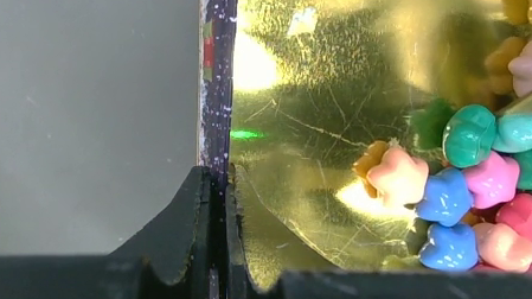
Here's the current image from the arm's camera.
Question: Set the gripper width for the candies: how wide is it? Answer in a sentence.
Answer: That'd be about 2.2 cm.

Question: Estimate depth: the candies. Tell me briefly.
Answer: Looks like 18.9 cm.

